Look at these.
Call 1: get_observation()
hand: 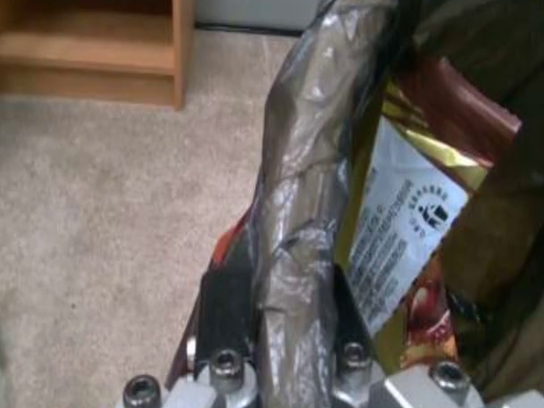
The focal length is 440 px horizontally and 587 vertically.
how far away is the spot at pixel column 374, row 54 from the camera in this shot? 13 cm
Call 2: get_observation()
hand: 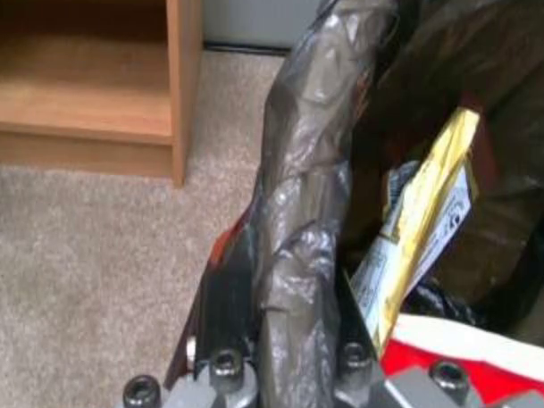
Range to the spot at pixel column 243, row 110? 82 cm
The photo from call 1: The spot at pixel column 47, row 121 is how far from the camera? 86 cm
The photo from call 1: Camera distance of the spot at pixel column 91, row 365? 54 cm
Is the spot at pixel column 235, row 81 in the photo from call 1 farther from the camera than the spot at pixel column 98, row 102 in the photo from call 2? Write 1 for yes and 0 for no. 1
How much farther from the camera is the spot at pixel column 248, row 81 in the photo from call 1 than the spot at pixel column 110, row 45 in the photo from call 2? 29 cm
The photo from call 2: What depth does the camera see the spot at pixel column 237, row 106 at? 83 cm
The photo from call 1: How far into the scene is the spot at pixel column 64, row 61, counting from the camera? 90 cm
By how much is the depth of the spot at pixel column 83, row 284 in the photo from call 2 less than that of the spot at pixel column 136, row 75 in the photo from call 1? 38 cm
